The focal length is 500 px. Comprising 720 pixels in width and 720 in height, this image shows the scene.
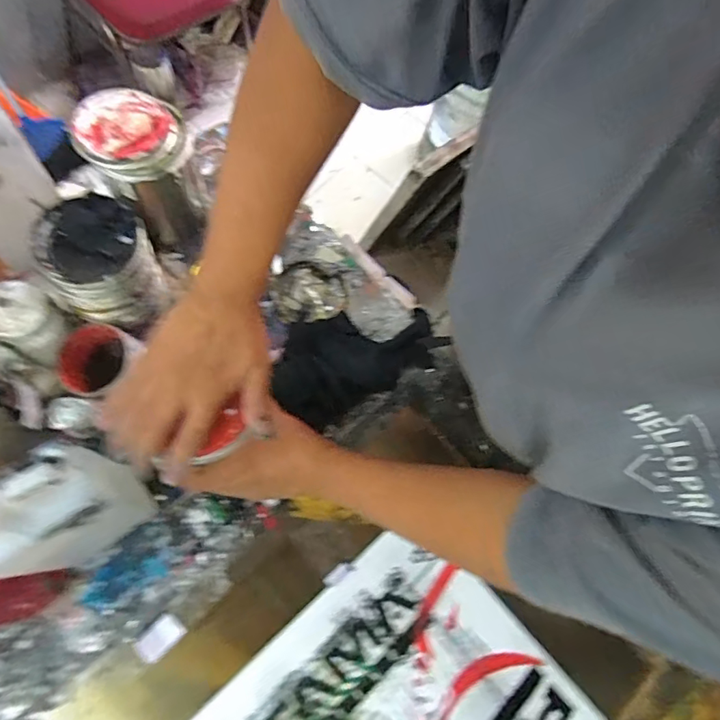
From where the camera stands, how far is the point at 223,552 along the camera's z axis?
1.829 feet

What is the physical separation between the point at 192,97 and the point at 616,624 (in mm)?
1942

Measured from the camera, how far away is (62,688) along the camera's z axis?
1.629 feet

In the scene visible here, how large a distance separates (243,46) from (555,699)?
2174 millimetres

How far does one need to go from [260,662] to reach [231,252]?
418 mm

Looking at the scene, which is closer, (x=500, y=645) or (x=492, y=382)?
(x=492, y=382)

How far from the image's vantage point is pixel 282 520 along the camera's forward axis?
575 millimetres

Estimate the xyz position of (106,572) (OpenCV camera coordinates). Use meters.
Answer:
(-0.270, 0.227, 0.534)

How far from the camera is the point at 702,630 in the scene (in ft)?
0.784

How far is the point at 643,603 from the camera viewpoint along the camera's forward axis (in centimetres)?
27.0

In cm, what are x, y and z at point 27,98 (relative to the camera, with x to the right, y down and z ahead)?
(-113.9, -89.8, 171.6)

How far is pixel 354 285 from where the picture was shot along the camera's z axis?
0.691 m

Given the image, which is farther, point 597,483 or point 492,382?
point 492,382

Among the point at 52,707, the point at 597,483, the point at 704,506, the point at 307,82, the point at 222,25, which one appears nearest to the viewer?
the point at 704,506

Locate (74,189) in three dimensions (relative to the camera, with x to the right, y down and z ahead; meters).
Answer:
(-0.927, -0.554, 1.628)

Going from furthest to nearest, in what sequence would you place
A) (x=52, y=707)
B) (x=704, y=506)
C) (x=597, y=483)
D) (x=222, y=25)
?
(x=222, y=25)
(x=52, y=707)
(x=597, y=483)
(x=704, y=506)

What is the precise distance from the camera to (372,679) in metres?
0.532

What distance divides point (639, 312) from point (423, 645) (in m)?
0.463

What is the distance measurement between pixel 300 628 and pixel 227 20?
2.000 metres

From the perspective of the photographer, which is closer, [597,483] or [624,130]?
[624,130]

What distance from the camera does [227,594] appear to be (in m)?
0.543

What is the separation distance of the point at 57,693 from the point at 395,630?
0.344 m

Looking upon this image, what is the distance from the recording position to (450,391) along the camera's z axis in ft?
2.154
